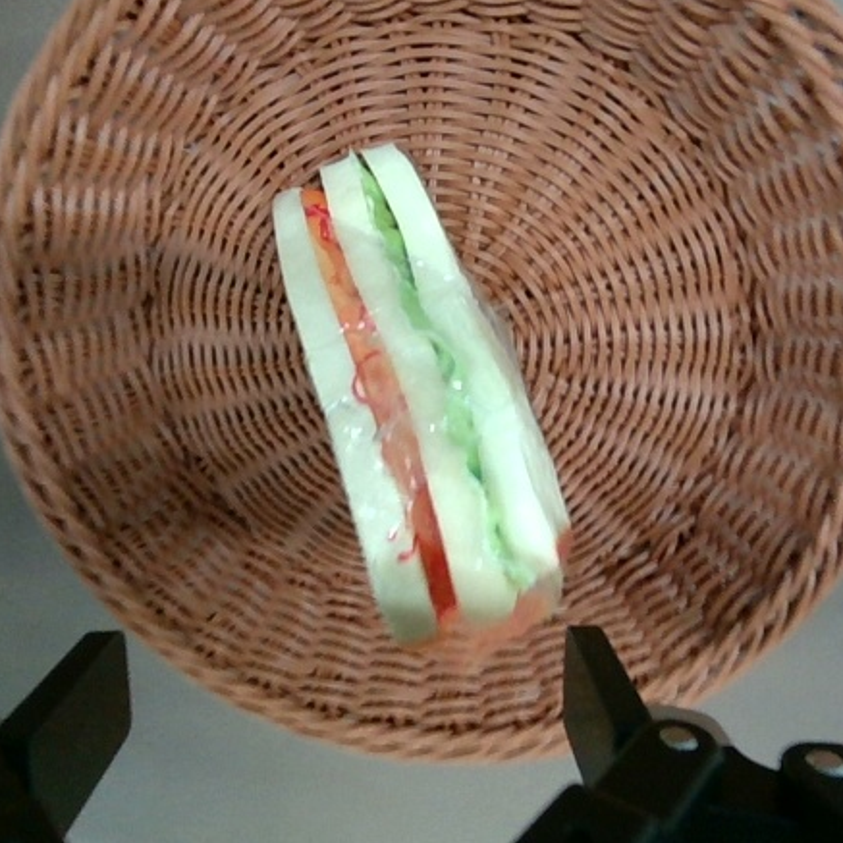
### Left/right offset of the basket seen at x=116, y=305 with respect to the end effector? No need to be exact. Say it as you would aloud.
left: ten centimetres

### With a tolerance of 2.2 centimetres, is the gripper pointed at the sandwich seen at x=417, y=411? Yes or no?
no

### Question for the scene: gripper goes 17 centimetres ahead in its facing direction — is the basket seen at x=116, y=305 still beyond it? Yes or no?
no

